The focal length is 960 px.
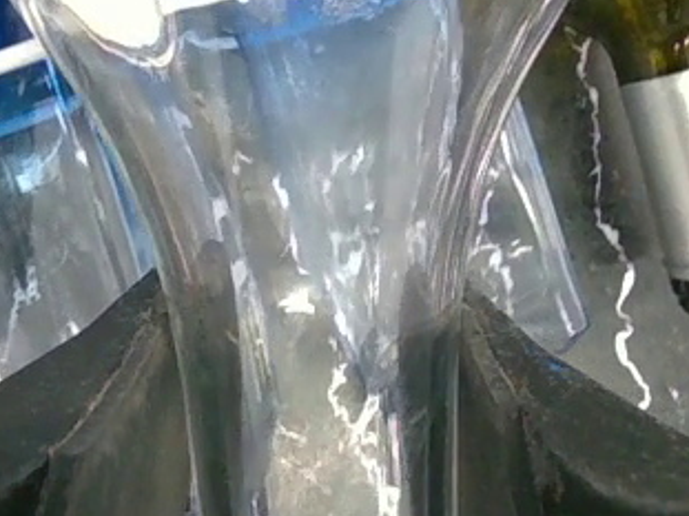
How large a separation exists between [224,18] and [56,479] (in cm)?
5.6

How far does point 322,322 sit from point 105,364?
2.8 centimetres

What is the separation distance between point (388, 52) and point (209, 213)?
29 millimetres

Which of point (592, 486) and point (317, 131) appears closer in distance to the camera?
point (592, 486)

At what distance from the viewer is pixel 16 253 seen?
266 mm

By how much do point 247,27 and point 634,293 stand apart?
23.3 centimetres

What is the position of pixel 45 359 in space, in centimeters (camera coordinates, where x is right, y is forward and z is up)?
(-3.2, 10.3, -1.1)

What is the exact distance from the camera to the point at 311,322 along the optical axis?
0.387 ft

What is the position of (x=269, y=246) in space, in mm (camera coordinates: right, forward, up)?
(-9, 116, 1)

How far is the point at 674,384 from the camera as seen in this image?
12.46 inches

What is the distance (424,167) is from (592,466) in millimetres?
49

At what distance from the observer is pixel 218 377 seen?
0.122 m

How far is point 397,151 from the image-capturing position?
4.49 inches

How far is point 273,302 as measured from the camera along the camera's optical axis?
0.118m

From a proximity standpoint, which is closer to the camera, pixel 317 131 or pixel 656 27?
pixel 317 131

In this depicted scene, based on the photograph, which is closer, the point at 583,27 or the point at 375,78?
the point at 375,78

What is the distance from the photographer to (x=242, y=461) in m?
0.122

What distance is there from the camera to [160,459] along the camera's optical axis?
4.01 inches

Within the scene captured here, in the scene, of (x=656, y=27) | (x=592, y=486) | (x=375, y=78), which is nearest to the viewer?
(x=592, y=486)

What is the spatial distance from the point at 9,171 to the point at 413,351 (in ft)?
0.583

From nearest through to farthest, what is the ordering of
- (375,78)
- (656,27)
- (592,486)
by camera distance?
1. (592,486)
2. (375,78)
3. (656,27)

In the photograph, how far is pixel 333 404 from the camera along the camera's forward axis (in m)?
0.120

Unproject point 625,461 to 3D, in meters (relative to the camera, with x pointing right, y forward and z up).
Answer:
(0.022, 0.078, -0.016)
